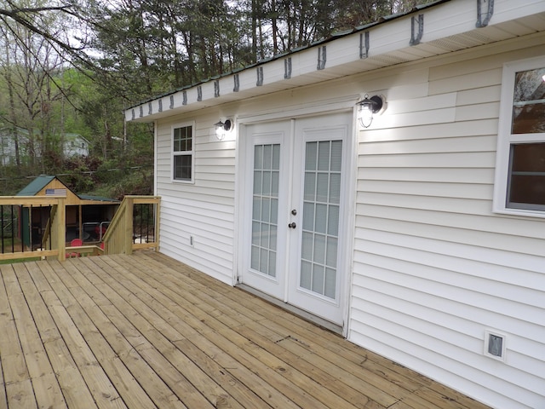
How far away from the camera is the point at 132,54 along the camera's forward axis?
8742mm

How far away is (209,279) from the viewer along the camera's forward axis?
4.68m

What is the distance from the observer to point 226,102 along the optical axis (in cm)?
449

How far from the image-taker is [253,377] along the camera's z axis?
2.37 m

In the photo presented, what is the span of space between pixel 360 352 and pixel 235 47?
334 inches

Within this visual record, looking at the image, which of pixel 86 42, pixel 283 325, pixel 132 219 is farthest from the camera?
pixel 86 42

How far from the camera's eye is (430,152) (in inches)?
96.3

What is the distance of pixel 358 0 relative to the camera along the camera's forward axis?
815 cm

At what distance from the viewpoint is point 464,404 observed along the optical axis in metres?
2.15

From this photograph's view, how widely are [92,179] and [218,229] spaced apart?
13570 mm

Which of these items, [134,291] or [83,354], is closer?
[83,354]

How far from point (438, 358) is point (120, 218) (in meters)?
5.10

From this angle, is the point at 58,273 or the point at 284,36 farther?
the point at 284,36

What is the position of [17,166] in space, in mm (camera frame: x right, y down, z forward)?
(-11169, -1660, 15375)

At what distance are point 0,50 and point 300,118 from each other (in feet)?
55.0

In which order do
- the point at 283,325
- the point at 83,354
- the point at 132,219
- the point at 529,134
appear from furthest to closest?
the point at 132,219 → the point at 283,325 → the point at 83,354 → the point at 529,134

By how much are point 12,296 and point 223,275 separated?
2.26 m

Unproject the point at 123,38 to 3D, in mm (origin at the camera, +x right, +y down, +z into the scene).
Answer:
(-3390, -3758, 7965)

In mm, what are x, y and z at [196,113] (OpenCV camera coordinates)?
(-1124, -1337, 5176)

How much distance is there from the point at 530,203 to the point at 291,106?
2.25 meters

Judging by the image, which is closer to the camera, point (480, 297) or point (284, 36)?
point (480, 297)

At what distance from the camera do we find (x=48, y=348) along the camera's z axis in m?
2.64

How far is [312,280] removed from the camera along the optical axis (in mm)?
3430
